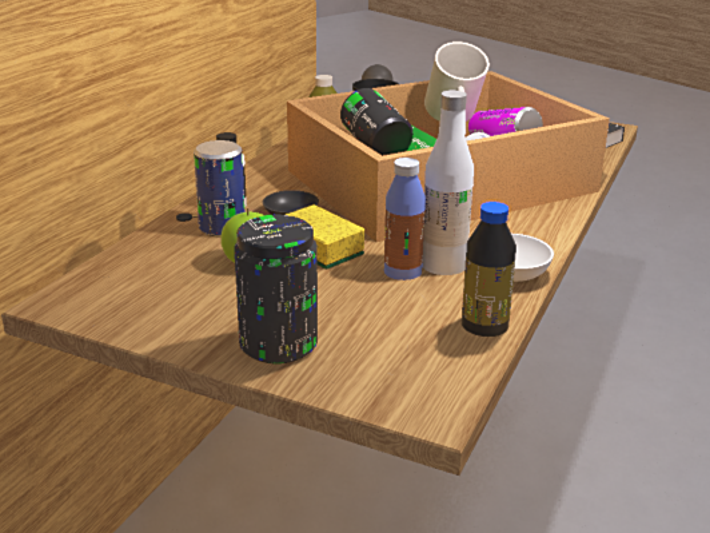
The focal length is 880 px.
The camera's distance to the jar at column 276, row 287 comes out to 896 millimeters.
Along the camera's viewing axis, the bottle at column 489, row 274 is 962 millimeters out.
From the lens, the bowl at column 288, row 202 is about 1308 millimeters away.
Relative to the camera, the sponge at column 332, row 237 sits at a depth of 1135 millimeters.
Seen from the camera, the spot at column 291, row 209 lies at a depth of 1297 millimeters.
